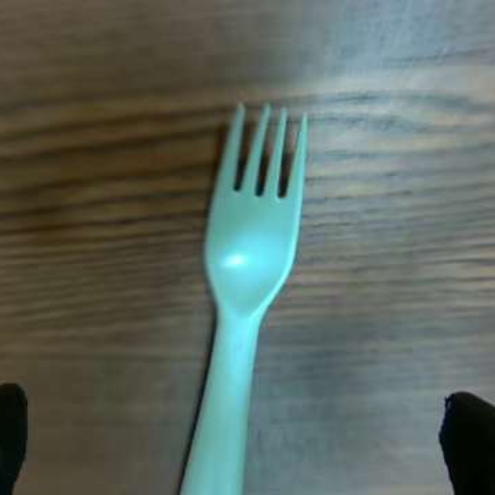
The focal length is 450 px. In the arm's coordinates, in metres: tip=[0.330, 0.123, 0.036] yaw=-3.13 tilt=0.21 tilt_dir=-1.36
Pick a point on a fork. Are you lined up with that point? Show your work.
Fork: pixel (252, 253)
Where the gripper would land: (240, 332)
Gap right in the picture: about 0.003 m
Gap up in the picture: about 0.025 m
Picture right, in the arm's axes = (cos(yaw), sin(yaw)) = (cos(-3.13), sin(-3.13)) = (-1.000, -0.012)
Picture up, in the arm's axes = (-sin(yaw), cos(yaw)) = (0.012, -1.000)
Move = gap right * picture right + gap up * picture up = 0.003 * (-1.000, -0.012) + 0.025 * (0.012, -1.000) = (-0.003, -0.025) m
New position = tip + move = (0.330, 0.123) + (-0.003, -0.025) = (0.327, 0.098) m
Length of the move = sqrt((-0.003)^2 + (-0.025)^2) = 0.025 m
Lined up (within 0.02 m)? 0.025 >= 0.02, so no
